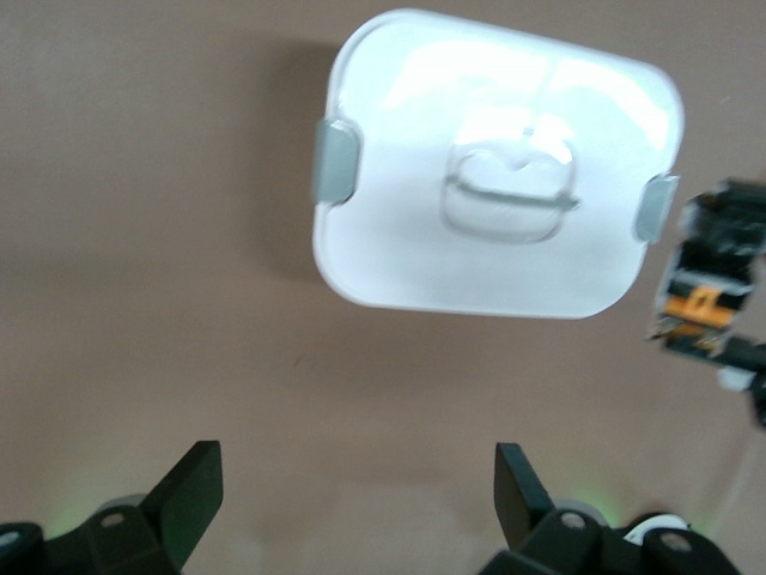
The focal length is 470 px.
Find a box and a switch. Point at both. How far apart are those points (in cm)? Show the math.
Box: at (395, 241), depth ≈ 39.9 cm
Switch: at (697, 308), depth ≈ 17.0 cm
Gap across the image ≈ 11.8 cm
Depth gap = 39.9 - 17.0 = 22.9 cm
Straight-line distance = √(gap across the image² + depth gap²) = √(11.8² + 22.9²) = 25.8 cm
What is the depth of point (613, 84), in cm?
39.6
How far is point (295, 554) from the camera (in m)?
0.684
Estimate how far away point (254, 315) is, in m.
0.553
